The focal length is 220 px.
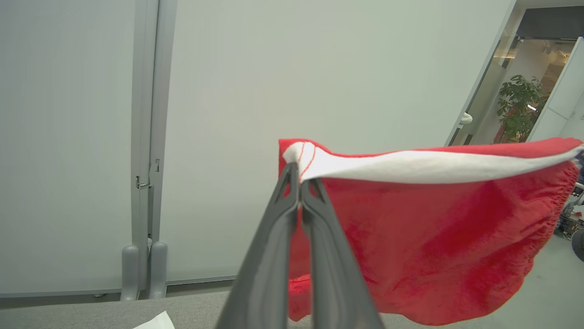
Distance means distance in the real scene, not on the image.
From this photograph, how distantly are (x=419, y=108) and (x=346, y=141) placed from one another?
0.886ft

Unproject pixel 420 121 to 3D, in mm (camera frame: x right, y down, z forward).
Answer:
(429, -114, 733)

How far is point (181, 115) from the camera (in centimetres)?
48.3

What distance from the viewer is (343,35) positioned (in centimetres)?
52.3

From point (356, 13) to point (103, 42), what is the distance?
518mm

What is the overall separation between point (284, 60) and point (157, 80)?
26.9 cm

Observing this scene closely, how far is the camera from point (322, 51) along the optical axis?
52.5cm

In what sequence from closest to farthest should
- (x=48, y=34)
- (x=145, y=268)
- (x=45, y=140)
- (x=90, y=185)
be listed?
(x=48, y=34) < (x=45, y=140) < (x=90, y=185) < (x=145, y=268)

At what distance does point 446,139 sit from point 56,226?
117.7 cm

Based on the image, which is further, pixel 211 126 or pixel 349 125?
pixel 349 125

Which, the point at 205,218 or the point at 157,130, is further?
the point at 205,218

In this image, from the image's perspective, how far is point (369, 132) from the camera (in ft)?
2.234

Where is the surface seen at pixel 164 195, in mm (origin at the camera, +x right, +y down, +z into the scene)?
(-316, 98, 546)

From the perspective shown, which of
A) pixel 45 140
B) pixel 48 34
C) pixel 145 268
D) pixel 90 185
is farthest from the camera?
pixel 145 268

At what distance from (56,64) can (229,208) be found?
0.468 m

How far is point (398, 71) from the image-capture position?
2.029 ft

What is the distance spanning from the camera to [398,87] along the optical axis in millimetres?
643

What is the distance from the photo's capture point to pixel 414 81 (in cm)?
65.3

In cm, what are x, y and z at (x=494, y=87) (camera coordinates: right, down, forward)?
(296.0, -99.8, 312.6)

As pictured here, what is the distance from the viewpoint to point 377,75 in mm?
602

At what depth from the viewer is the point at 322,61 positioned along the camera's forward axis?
1.759ft

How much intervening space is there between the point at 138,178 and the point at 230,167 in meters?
0.207

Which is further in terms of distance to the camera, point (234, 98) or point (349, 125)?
point (349, 125)
